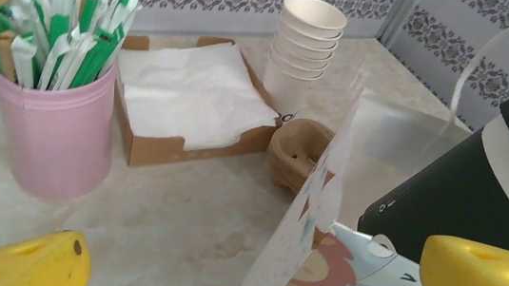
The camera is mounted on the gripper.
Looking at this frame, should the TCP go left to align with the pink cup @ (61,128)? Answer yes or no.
yes
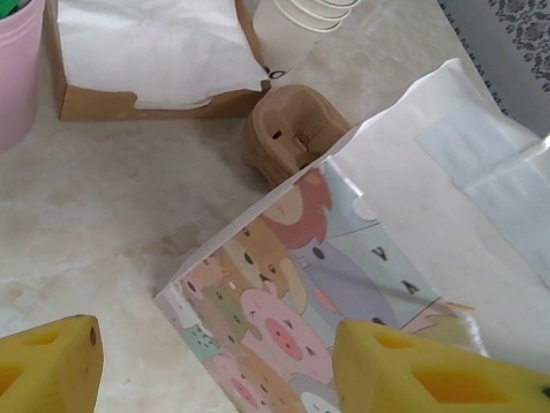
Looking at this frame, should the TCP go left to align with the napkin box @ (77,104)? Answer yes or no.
yes
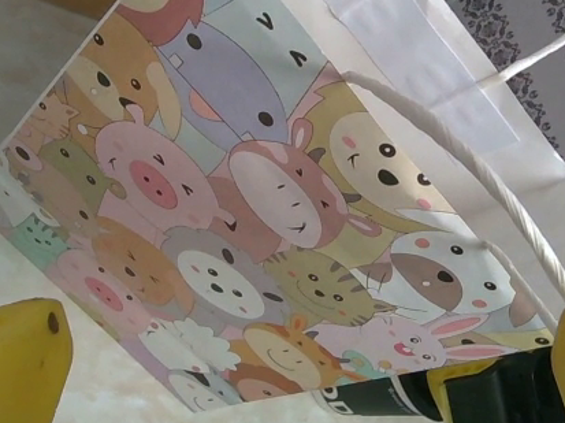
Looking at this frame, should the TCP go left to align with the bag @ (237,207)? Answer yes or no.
yes
